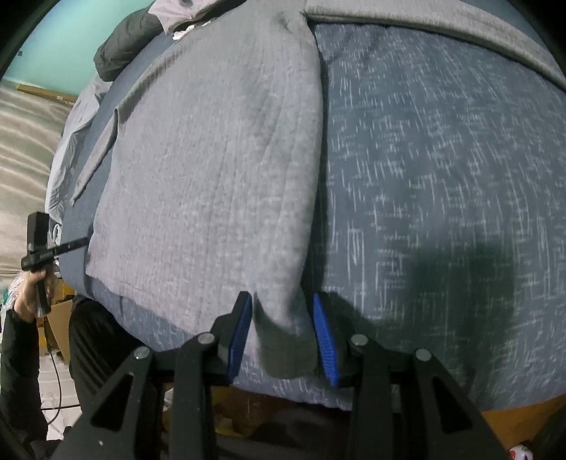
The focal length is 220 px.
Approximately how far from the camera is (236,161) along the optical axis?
173 mm

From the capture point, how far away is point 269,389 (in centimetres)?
13.9

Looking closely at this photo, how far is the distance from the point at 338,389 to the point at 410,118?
191 mm

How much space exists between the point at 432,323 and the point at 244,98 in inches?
9.73

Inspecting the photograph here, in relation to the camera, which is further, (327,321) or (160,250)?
(160,250)

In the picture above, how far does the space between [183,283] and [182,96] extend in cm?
28.2

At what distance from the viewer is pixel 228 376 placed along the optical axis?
0.218ft

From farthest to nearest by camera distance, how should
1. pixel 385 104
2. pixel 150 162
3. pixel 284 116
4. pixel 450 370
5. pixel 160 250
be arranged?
pixel 150 162 > pixel 160 250 > pixel 284 116 > pixel 385 104 > pixel 450 370

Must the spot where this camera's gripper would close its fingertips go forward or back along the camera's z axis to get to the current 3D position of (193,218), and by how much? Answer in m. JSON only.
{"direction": "forward", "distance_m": 0.052}

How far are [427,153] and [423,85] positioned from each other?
0.072 metres

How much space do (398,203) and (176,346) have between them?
231 millimetres

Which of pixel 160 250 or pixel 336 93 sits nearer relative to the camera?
pixel 336 93

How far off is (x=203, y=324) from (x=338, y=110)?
20.1cm

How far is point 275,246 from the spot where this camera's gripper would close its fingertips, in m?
0.033

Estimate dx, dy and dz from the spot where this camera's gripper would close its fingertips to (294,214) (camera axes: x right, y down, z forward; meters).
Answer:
(0.004, -0.052, 0.002)

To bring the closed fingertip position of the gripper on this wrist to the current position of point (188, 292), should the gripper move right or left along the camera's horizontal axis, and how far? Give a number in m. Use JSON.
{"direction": "left", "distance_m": 0.084}

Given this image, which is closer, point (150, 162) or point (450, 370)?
point (450, 370)

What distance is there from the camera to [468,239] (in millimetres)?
92

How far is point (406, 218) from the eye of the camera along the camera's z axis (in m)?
0.113

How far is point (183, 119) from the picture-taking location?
0.242 m

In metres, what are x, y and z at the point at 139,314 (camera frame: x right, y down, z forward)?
(-0.185, 0.095, 0.220)

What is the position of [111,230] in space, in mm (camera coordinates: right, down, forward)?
(-281, -15, 272)

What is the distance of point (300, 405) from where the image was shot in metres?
0.134

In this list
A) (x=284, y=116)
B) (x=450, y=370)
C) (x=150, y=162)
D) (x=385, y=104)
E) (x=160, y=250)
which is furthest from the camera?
(x=150, y=162)

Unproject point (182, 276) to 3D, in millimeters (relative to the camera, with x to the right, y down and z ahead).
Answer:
(-92, 32, 176)

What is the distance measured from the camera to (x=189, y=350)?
2.77 inches

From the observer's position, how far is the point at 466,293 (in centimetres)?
8.7
